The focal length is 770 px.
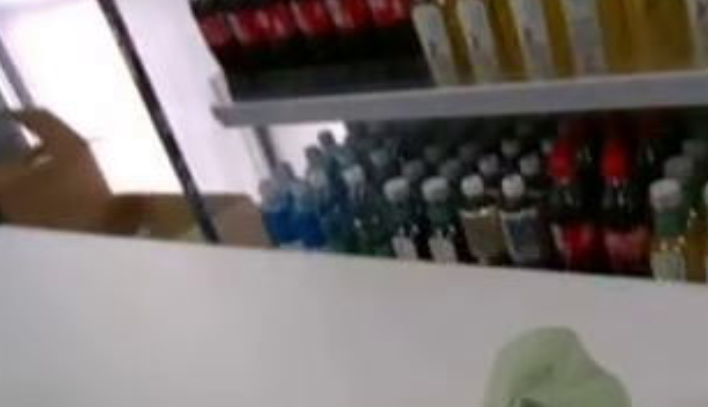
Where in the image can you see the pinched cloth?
[554,380]

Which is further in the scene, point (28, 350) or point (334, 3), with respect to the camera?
point (334, 3)

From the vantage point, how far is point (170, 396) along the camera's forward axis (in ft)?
1.43

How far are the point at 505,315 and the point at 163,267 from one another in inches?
12.00

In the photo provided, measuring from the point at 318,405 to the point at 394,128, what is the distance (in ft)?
3.41

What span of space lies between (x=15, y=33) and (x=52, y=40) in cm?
19.8

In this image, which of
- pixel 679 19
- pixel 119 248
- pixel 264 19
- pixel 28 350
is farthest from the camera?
pixel 264 19

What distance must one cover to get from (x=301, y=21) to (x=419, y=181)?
0.29 m

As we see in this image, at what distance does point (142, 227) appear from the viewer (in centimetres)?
271.5

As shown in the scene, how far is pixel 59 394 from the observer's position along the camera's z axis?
483 millimetres

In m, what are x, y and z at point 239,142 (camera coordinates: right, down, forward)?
(-0.338, -0.182, 2.489)

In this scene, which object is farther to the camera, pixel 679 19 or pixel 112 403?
pixel 679 19

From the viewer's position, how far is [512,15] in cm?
94.9

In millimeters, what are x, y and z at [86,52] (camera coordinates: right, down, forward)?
(-851, -484, 2754)

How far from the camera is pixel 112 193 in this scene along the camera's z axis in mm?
2963

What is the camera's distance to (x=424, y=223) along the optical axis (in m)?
1.20

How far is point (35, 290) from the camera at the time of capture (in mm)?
648

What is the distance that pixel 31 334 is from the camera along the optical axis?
1.881 ft
